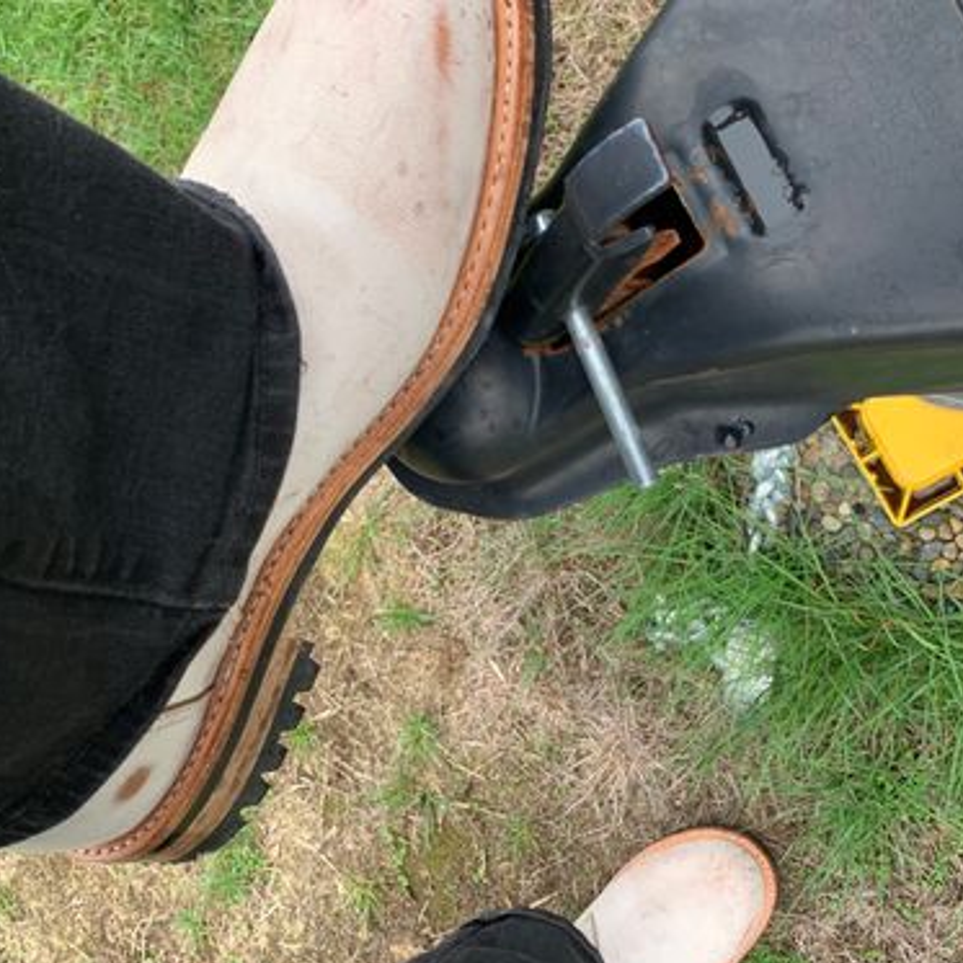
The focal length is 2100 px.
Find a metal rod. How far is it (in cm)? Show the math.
Location: (610, 396)
Opposite edges: (574, 305), (649, 486)
Size in the image = √((649 - 574)² + (486 - 305)²) = 196 px
Actual size ≈ 7.5 cm
Distance = focal length × actual size / size in the image = 2100 × 7.5 / 196 = 80.4 cm
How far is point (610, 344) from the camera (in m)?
0.823
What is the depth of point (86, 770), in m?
0.820
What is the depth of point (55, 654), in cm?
76.5
